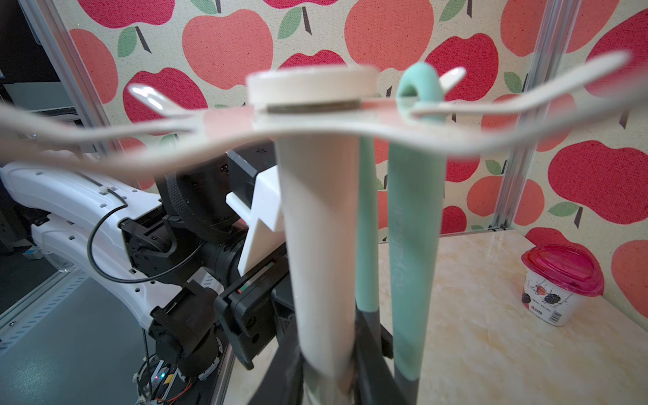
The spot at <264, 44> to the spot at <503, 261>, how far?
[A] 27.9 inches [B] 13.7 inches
A
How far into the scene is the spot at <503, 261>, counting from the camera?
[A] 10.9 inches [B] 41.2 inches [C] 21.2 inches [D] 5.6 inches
C
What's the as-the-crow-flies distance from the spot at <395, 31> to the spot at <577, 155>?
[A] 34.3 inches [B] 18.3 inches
B
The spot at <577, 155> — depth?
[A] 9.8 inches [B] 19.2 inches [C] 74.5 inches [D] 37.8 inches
B
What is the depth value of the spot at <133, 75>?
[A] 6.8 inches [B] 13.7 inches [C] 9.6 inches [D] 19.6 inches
D
